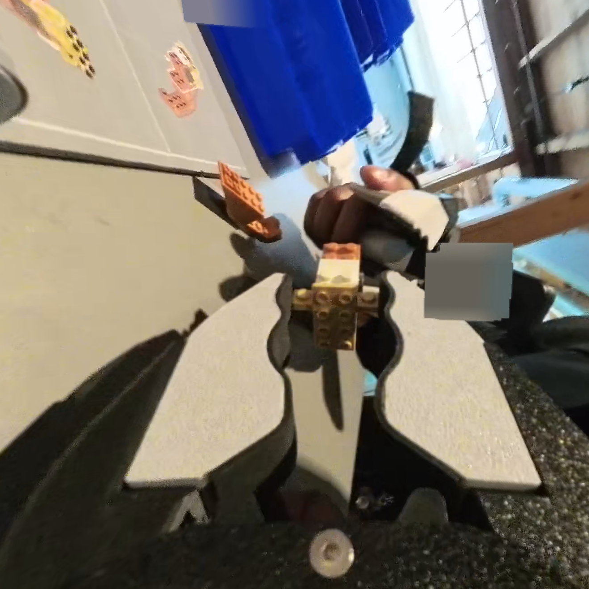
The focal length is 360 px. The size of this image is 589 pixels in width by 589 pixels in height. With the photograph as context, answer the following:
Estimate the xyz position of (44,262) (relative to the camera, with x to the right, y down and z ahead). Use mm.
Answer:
(-70, -8, 114)

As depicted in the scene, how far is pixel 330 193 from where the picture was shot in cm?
27.6

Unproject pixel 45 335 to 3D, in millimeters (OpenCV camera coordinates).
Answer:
(-66, 12, 107)

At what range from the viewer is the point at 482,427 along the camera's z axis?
66 millimetres

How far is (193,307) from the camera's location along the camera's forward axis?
0.17m

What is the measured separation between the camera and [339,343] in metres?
0.14

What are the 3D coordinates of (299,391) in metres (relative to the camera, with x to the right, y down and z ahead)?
(0.006, 0.066, 0.240)

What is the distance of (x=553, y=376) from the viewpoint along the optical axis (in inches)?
12.93

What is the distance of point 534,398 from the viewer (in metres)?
0.07

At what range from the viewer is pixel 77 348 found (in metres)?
0.11

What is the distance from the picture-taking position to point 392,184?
25.0 cm

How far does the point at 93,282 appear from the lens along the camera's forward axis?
0.13 metres
